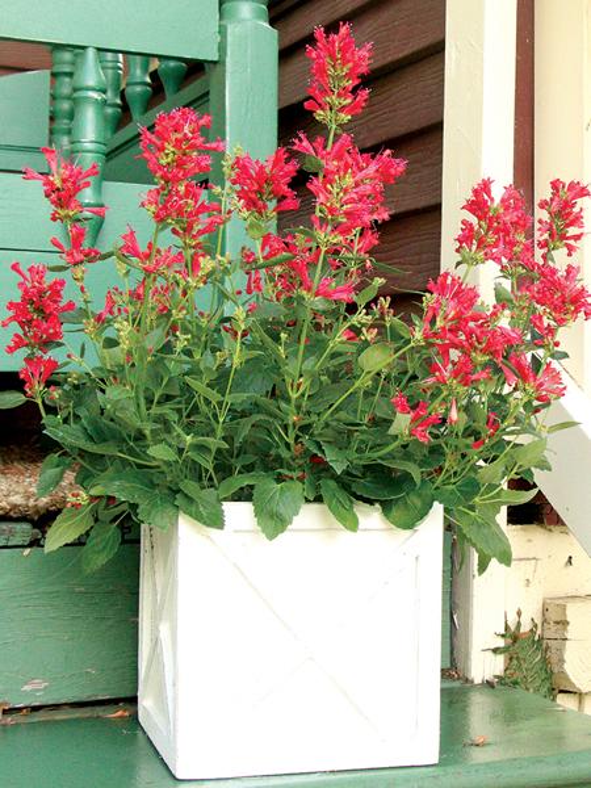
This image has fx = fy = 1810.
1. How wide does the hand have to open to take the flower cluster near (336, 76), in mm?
58
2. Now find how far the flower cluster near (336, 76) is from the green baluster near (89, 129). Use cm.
64.0
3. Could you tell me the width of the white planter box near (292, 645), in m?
0.300
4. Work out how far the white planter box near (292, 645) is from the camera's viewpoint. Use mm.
1984
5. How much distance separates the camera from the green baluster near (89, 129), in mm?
2408
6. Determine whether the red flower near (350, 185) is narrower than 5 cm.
Nope
